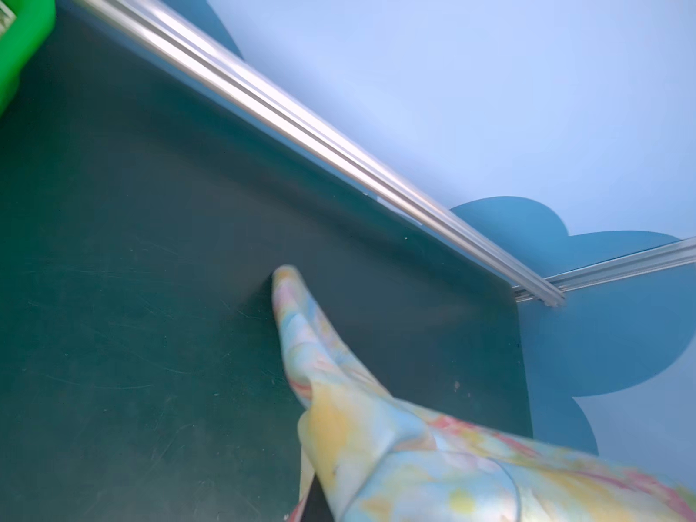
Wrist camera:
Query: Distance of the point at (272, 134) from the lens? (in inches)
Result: That's 16.8 in.
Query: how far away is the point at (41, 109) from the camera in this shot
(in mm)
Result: Looks like 273 mm.
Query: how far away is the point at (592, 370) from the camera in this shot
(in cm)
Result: Roughly 62.1 cm.
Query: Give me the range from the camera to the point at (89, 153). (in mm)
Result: Looks like 285 mm.
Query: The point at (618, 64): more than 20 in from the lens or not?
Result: Nope
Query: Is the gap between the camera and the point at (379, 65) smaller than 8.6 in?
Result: Nope
